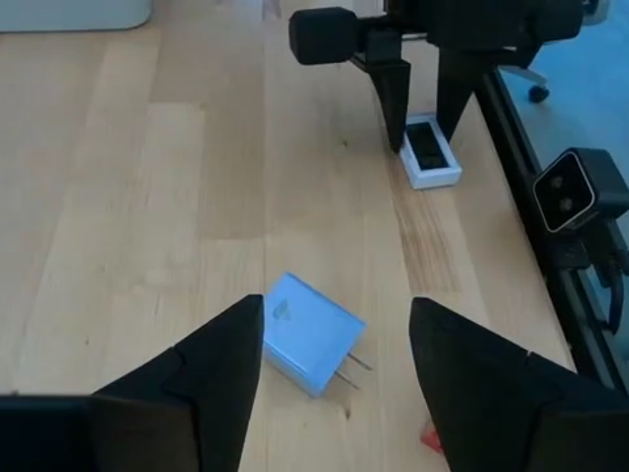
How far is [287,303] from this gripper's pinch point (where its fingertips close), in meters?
0.131

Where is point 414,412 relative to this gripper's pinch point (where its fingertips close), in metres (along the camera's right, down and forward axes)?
(0.051, 0.080, 0.131)

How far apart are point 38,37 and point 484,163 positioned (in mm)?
407

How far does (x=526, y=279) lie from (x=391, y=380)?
0.121m

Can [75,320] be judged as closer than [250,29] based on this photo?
Yes

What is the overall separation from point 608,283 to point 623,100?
5.581ft

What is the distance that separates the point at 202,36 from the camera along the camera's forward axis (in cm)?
39.4

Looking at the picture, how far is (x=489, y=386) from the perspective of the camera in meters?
0.070

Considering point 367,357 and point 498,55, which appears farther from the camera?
point 498,55

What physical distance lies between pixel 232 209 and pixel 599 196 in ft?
0.769

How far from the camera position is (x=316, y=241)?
292mm

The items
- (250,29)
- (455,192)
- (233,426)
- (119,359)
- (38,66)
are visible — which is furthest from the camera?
(250,29)

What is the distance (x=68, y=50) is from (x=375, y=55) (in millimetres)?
280

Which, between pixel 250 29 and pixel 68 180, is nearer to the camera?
pixel 68 180

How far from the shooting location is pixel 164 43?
1.260 ft

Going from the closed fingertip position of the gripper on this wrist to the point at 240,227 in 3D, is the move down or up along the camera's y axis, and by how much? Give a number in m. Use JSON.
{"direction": "up", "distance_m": 0.026}

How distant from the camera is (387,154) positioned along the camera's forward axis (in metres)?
0.339

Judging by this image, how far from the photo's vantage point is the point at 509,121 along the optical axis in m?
0.365

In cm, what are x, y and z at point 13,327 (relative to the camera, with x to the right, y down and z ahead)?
(-17.9, 5.4, 24.2)

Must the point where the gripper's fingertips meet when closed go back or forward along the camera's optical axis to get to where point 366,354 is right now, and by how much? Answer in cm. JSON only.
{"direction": "forward", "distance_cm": 14.5}

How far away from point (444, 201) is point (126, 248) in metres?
0.229

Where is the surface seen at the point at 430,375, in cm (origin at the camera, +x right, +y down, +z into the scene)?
(2.5, 3.0, 9.3)

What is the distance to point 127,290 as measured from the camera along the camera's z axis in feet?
0.854

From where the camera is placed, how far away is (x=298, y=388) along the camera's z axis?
0.241m

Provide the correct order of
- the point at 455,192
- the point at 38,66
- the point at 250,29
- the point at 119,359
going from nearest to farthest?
the point at 119,359 → the point at 455,192 → the point at 38,66 → the point at 250,29

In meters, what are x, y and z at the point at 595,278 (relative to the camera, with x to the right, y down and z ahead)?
(0.190, 0.029, 0.293)

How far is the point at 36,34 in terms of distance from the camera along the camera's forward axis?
1.233ft
